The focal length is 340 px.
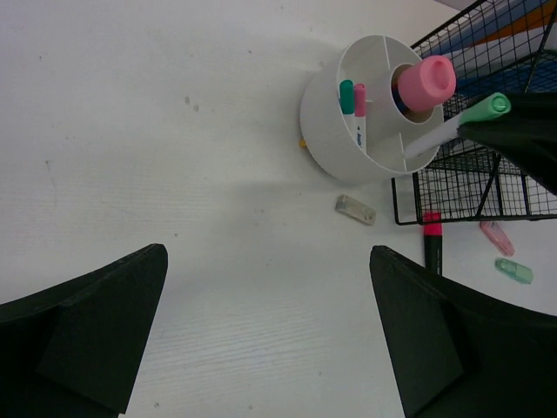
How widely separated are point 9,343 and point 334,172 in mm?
341

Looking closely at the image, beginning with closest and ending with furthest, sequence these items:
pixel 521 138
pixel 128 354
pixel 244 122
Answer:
pixel 128 354
pixel 521 138
pixel 244 122

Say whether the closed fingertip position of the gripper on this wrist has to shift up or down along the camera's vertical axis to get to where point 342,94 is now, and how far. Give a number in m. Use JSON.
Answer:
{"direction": "up", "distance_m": 0.123}

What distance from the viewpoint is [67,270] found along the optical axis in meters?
0.285

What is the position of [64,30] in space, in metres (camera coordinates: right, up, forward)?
(-0.195, 0.165, 0.303)

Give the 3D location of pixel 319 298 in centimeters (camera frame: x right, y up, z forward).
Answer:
(4.5, -9.8, 39.2)

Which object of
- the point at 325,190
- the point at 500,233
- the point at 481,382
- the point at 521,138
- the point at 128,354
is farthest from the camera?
the point at 500,233

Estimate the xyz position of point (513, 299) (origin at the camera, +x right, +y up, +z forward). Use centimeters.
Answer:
(38.5, -14.2, 55.6)

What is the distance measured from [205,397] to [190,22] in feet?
1.252

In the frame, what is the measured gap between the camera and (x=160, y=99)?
335mm

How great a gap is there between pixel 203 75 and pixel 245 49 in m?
0.064

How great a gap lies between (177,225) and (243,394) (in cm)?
18.2

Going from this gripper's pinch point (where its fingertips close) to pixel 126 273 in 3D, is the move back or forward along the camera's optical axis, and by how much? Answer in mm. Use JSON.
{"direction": "back", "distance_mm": 37}

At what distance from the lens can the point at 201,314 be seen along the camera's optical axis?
1.085 ft

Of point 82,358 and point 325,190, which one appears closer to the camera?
point 82,358

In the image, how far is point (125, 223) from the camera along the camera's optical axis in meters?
0.309

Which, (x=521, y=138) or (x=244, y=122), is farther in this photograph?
(x=244, y=122)

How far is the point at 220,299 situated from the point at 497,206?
487mm

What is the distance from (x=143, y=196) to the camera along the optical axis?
1.044ft

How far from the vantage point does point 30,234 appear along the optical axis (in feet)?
0.907

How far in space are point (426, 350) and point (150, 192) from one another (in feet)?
0.942

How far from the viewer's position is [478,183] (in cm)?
54.5

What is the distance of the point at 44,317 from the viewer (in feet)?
0.244

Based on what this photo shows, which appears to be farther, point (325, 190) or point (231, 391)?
point (325, 190)

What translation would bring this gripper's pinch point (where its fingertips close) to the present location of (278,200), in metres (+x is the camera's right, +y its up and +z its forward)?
(0.004, 0.031, 0.232)

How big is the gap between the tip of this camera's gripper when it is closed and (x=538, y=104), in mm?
165

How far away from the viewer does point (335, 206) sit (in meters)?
0.415
